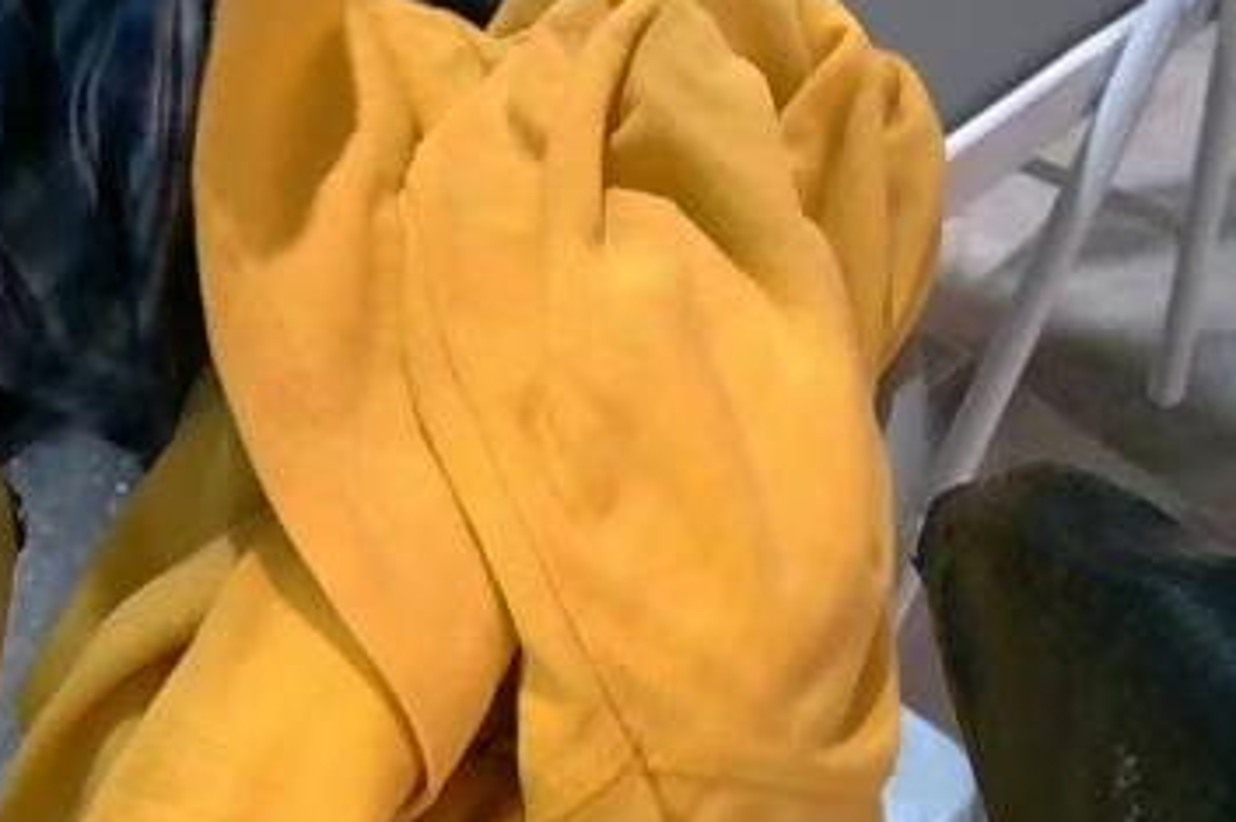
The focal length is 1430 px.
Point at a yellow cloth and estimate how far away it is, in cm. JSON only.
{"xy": [456, 760], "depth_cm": 22.4}
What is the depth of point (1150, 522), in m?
0.09
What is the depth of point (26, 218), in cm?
25.2
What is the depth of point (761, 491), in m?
0.24
